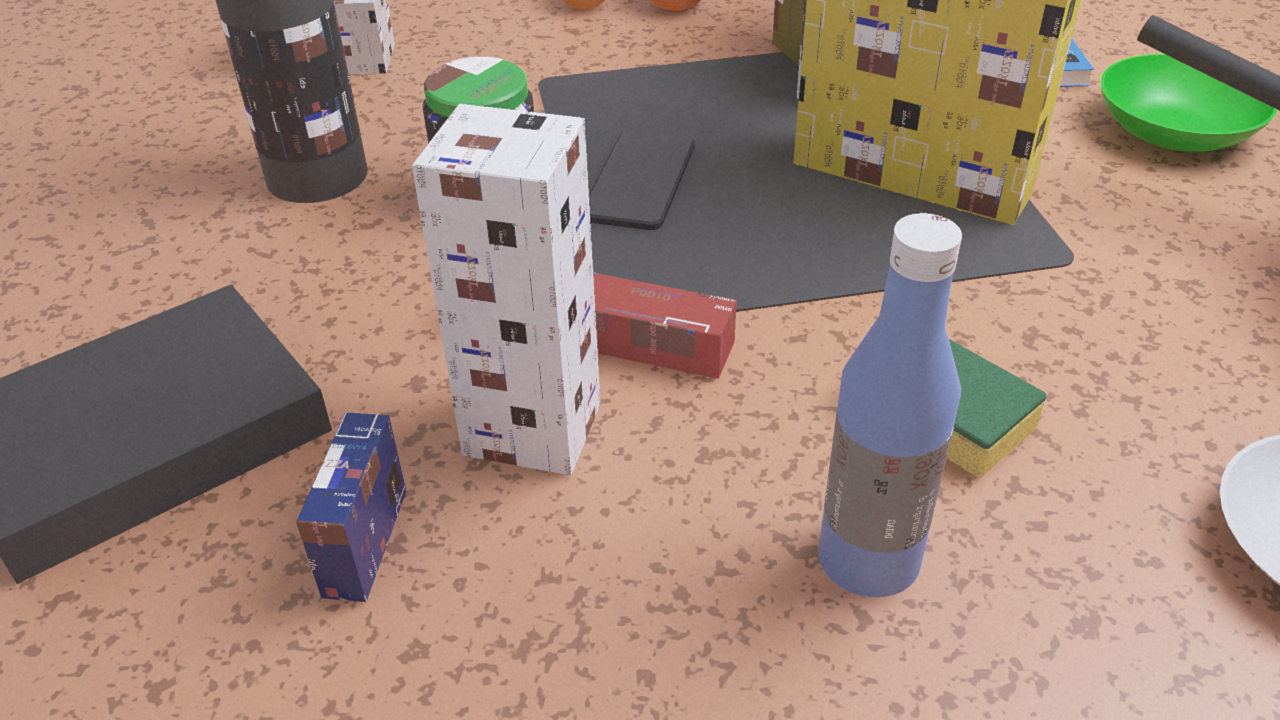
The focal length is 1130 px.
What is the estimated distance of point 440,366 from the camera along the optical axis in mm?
802

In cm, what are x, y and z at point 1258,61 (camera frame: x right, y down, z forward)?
(61.4, -29.6, 112.6)

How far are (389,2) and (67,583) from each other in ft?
2.646

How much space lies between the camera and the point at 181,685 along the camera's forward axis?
61.0 cm

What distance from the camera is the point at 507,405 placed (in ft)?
2.273

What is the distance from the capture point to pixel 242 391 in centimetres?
72.9

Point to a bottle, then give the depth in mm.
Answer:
(894, 420), 555 mm

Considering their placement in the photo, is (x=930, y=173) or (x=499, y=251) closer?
(x=499, y=251)

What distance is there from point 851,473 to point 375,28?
739 millimetres

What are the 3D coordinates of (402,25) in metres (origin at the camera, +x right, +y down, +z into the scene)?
(-0.256, -0.361, 1.223)

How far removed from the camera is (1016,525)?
684 mm

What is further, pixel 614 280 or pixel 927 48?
pixel 927 48

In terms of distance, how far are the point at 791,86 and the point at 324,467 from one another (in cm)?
65.2

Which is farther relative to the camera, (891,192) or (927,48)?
(891,192)

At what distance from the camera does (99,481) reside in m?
0.672

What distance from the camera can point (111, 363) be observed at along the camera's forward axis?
0.752 meters

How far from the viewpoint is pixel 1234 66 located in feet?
2.779

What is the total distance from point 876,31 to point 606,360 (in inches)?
13.27
